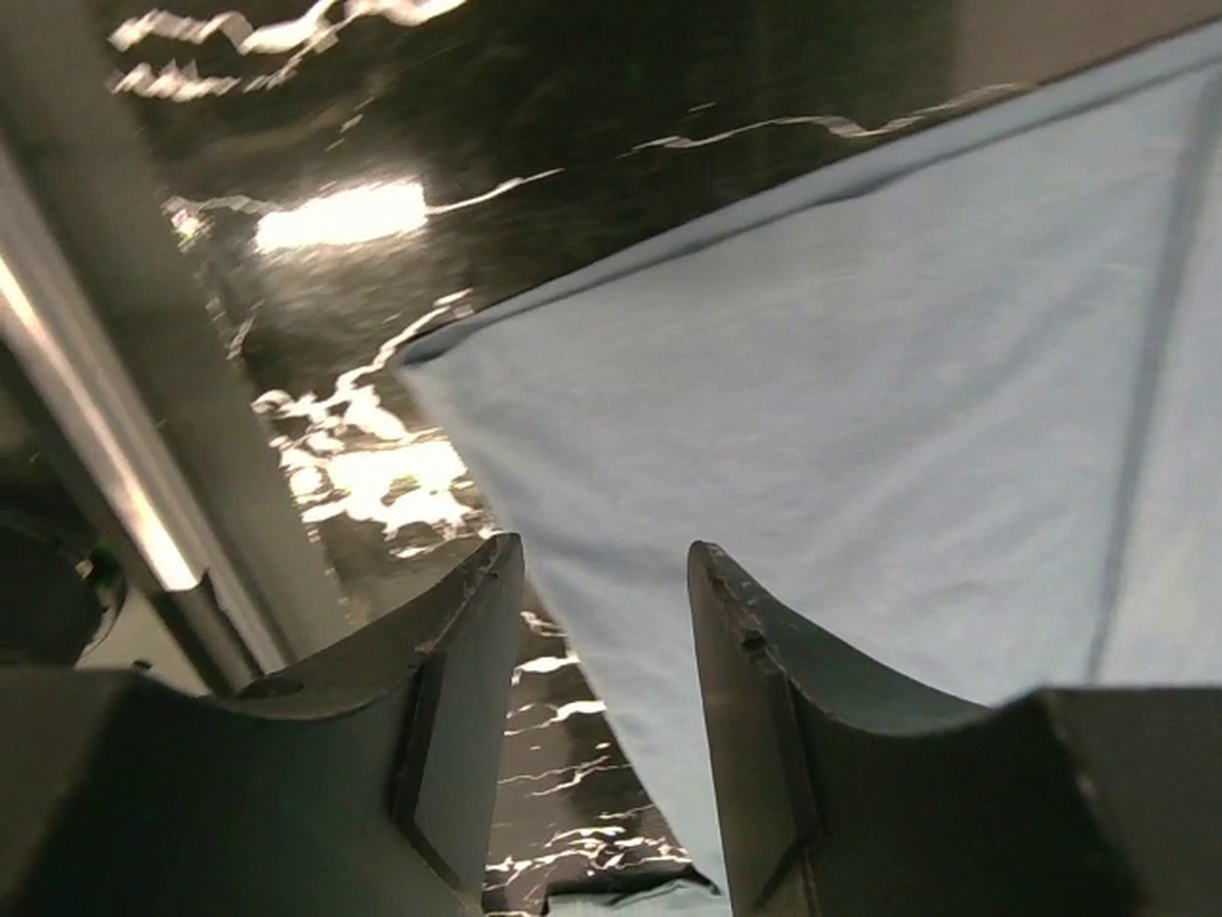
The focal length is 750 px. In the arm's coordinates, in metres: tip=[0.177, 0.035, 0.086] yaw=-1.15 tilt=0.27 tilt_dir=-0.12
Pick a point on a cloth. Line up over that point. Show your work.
Cloth: at (927, 392)
Spot straight below the gripper: (567, 368)
Gap right in the picture ≈ 0.113 m
Gap up in the picture ≈ -0.015 m
Picture right, in the arm's axes = (cos(yaw), sin(yaw)) = (cos(-1.15), sin(-1.15)) = (0.408, -0.913)
Picture up, in the arm's axes = (-sin(yaw), cos(yaw)) = (0.913, 0.408)
Move = gap right × picture right + gap up × picture up = 0.113 × (0.408, -0.913) + (-0.015) × (0.913, 0.408) = (0.032, -0.109) m
New position = tip + move = (0.177, 0.035) + (0.032, -0.109) = (0.209, -0.074) m
Length of the move = √(0.032² + (-0.109)²) = 0.114 m
Lined up to begin with (within 0.02 m)? 0.114 ≥ 0.02, so no
